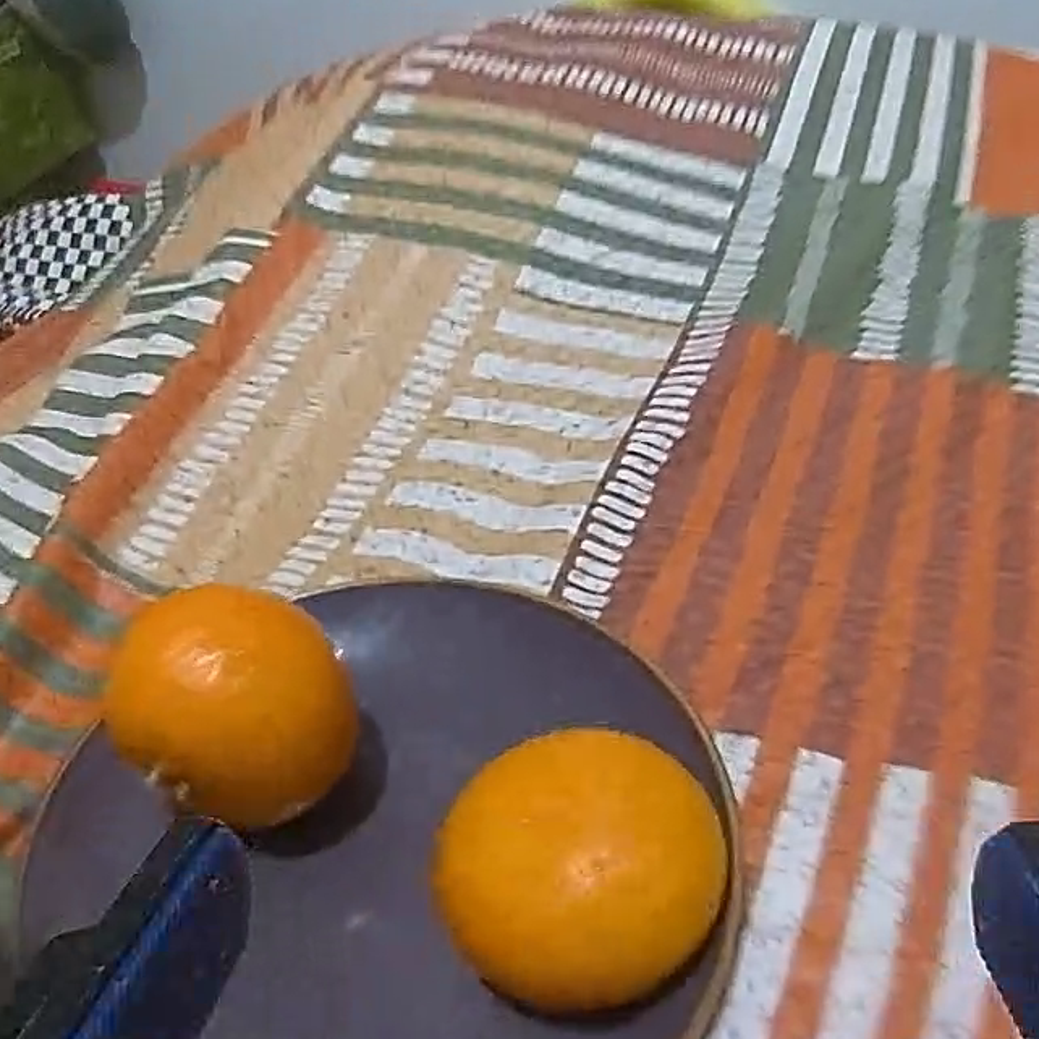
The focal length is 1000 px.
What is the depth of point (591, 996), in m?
0.202
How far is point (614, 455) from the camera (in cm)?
35.3
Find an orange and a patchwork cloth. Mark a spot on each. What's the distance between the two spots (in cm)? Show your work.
Orange: at (575, 871), depth ≈ 20.1 cm
Patchwork cloth: at (936, 389), depth ≈ 36.7 cm
Gap across the image ≈ 18.8 cm
Depth gap = 36.7 − 20.1 = 16.6 cm
Distance = √(gap across the image² + depth gap²) = √(18.8² + 16.6²) = 25.1 cm
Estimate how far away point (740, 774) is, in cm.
26.5
